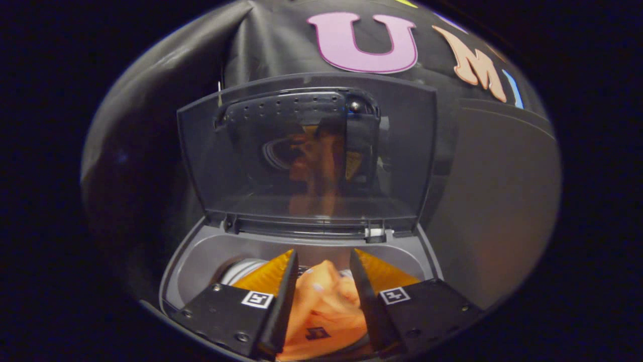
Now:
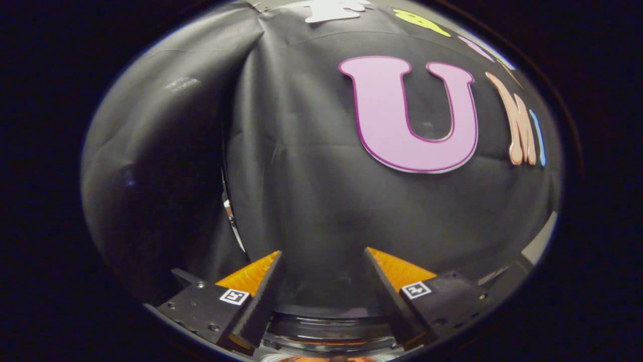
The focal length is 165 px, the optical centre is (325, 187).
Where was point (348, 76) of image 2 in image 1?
[313, 24]
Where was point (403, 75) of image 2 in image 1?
[352, 21]
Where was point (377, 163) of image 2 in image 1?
[333, 69]
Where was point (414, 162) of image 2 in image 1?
[362, 67]
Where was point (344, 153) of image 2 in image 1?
[309, 65]
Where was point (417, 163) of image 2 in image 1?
[365, 67]
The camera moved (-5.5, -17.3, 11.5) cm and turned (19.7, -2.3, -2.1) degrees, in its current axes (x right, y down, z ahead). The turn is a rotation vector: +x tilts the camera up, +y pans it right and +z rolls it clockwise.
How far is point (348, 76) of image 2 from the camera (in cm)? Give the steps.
In image 1: (313, 24)
Lens distortion: too large to triangulate
Depth: about 27.4 cm
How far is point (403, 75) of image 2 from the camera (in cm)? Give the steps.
In image 1: (352, 21)
Lens distortion: too large to triangulate
Depth: about 23.7 cm
